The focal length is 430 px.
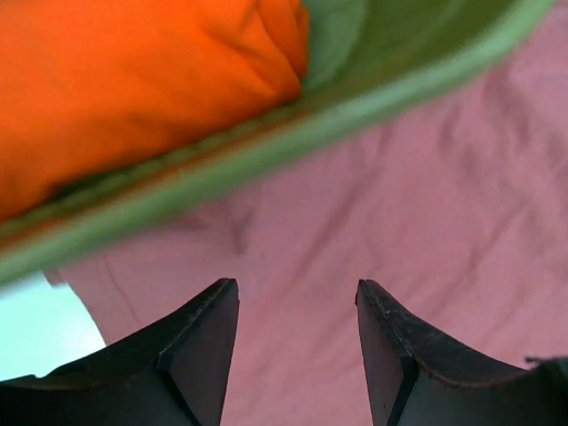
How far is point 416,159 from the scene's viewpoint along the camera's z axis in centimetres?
28.0

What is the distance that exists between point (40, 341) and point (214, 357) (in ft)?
0.664

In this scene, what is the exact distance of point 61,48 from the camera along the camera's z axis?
6.86 inches

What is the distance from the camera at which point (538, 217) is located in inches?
11.55

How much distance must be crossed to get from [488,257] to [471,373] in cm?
25.5

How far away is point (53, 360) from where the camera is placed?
10.59 inches

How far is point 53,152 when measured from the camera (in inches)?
7.40

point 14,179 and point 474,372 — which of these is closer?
point 474,372

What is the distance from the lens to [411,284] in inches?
11.35

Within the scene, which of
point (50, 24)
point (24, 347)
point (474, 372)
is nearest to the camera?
point (474, 372)

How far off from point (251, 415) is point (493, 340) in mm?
186

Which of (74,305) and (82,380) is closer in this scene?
(82,380)

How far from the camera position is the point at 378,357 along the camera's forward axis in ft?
0.336

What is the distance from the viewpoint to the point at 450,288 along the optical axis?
0.294 m

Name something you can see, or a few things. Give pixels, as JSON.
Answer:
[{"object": "tub", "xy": [421, 66]}]

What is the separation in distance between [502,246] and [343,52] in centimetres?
17.2

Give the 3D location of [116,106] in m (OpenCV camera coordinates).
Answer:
(-0.069, -0.044, 0.184)

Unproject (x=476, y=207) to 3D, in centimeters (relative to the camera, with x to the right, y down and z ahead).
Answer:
(13.2, -0.4, 28.7)
